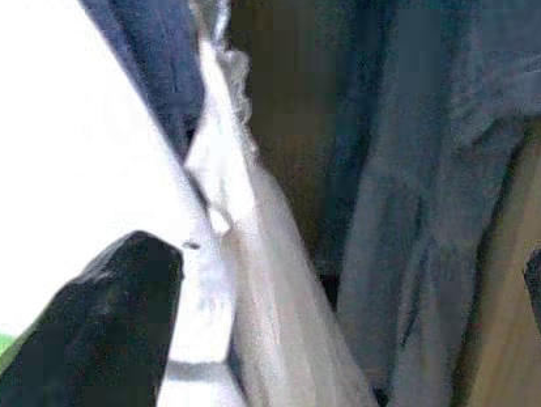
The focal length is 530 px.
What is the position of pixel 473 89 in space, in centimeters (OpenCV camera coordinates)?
(9.8, -5.5, 25.2)

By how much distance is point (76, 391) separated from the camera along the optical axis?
6.2cm

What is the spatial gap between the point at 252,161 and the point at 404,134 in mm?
112

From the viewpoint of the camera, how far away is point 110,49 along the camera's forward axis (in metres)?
0.189

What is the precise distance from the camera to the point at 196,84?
25.3 centimetres

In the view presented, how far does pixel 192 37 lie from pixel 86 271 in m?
0.184

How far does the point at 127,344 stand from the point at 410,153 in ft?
1.026

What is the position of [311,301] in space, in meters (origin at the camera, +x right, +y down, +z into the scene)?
(0.030, 0.072, 0.383)

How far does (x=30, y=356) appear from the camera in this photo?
0.065 m

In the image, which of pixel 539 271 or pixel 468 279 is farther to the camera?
pixel 468 279

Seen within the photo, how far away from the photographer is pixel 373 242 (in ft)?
1.380

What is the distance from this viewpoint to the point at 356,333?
1.510 feet

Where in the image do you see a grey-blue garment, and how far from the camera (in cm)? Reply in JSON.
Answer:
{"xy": [472, 122], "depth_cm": 26.2}

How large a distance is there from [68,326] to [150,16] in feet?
0.553

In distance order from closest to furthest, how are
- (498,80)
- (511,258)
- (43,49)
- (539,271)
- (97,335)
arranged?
(97,335) → (539,271) → (43,49) → (498,80) → (511,258)

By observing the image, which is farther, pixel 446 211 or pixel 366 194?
pixel 366 194

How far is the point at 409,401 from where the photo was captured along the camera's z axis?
0.443 m

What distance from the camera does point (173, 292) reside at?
0.098 meters
